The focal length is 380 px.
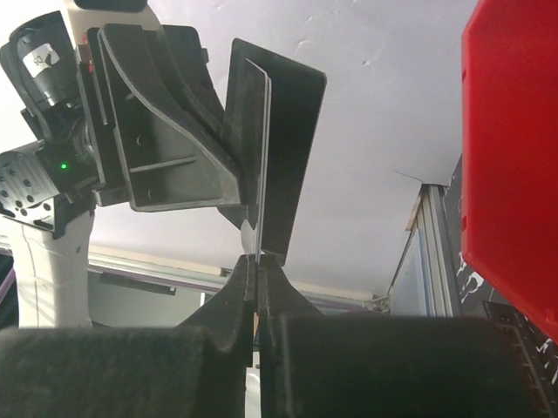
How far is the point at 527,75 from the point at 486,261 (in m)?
0.107

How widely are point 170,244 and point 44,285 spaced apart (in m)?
0.424

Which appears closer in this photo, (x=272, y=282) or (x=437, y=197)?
(x=272, y=282)

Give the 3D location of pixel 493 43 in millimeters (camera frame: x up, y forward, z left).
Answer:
(90, 209, -116)

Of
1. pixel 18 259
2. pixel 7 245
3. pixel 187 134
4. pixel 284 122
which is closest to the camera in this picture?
pixel 284 122

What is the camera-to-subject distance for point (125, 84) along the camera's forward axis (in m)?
0.197

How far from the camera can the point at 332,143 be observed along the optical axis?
54.2 cm

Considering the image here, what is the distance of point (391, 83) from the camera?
18.50 inches

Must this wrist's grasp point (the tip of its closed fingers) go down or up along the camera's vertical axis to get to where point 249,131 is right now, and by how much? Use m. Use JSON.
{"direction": "up", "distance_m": 0.051}

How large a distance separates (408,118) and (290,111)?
0.403m

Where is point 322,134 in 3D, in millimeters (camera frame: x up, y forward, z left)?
(105, 536, -60)

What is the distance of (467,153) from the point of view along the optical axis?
0.190 meters

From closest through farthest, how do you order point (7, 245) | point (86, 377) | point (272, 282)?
point (86, 377) → point (272, 282) → point (7, 245)

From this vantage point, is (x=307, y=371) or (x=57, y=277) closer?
(x=307, y=371)

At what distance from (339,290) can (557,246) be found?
603 millimetres

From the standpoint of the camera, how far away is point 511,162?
0.185 meters

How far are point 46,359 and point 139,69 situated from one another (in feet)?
0.614

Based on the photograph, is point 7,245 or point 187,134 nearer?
point 187,134

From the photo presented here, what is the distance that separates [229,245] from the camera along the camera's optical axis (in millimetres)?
733

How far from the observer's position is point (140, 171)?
202 mm

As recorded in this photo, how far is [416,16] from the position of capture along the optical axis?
0.415 metres

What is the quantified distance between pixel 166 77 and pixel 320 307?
0.598 m

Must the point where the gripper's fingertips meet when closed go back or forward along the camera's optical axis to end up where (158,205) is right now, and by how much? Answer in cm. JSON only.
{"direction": "forward", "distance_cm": 5.4}

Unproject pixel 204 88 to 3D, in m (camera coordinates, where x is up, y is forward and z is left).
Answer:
(0.067, 0.207, 0.041)

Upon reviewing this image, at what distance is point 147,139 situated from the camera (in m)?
0.203

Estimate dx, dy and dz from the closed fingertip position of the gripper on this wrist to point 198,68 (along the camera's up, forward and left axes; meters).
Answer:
(0.100, 0.064, 0.038)

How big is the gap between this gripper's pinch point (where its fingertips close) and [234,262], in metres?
0.629
